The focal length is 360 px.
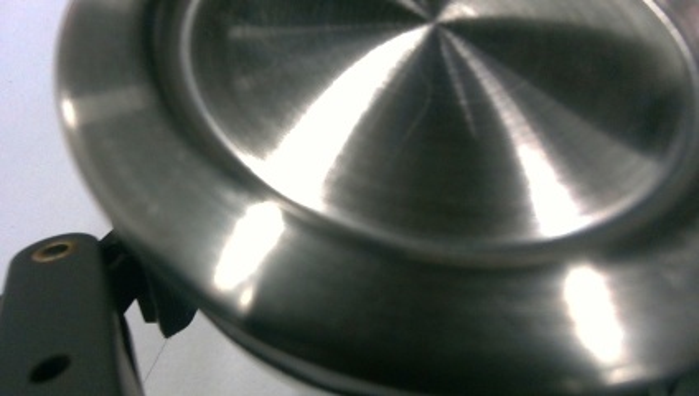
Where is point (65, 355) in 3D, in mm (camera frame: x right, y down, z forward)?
(-38, 21, 47)

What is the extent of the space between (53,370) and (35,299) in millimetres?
14

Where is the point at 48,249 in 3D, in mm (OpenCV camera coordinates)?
(-56, 10, 66)

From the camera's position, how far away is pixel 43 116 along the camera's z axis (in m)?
0.247

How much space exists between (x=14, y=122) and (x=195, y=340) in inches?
8.08

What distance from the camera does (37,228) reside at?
208 millimetres

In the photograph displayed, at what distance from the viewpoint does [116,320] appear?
5.4 centimetres

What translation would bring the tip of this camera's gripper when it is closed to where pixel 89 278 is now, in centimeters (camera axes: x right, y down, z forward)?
(-4.8, 1.8, -4.8)

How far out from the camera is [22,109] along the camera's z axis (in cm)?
24.9

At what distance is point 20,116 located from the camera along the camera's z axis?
0.246 m

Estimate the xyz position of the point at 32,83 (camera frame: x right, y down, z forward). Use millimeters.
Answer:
(-234, -85, 261)

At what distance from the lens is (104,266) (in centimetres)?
6.4

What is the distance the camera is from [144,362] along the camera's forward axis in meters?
0.176

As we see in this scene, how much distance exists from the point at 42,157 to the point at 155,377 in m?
0.166

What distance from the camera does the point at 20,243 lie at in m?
0.204

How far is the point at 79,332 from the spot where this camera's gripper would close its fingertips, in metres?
0.075

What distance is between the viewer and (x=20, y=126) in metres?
0.242
